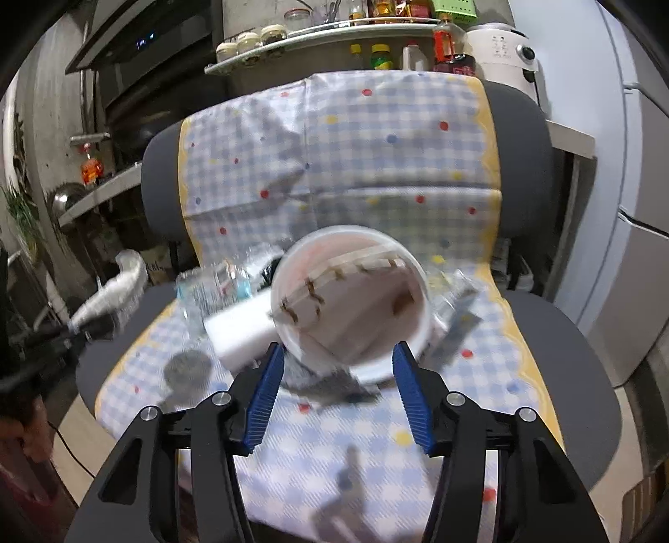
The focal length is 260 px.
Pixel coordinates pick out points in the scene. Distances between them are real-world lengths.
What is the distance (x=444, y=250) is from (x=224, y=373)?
1.213 feet

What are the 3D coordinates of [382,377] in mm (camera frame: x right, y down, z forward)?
(44, 90, 236)

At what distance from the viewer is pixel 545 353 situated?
23.4 cm

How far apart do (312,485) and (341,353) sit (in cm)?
13.8

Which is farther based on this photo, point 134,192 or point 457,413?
point 134,192

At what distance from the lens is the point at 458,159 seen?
0.318 metres

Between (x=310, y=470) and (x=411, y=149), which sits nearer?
(x=310, y=470)

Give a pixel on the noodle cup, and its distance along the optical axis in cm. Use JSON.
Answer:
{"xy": [350, 305], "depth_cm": 25.9}

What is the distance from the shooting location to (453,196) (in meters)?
0.339

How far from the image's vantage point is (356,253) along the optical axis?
0.199 meters

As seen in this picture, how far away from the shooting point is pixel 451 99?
0.291 metres

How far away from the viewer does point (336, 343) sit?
10.34 inches

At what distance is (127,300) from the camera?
0.175 meters

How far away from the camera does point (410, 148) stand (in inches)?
12.83

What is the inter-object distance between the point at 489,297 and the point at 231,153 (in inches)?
19.70

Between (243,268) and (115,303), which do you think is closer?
(115,303)

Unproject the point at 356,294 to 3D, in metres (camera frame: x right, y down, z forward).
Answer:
(0.018, 0.010, 0.249)

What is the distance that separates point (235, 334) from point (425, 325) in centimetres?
19.0
